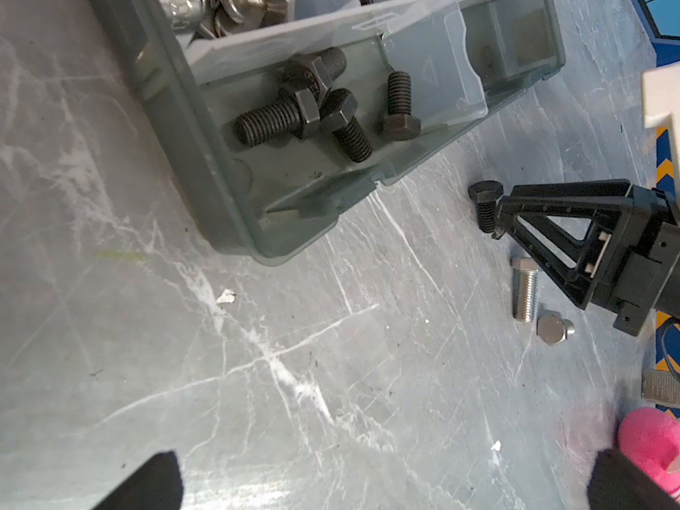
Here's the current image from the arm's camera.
How far from point (482,381) is point (517,239)? [cm]
10.5 centimetres
Please tell me the depth of point (517,239) as seen from the camera. [cm]
28.1 centimetres
Is point (670,296) or point (244,325) the nearer one?
point (244,325)
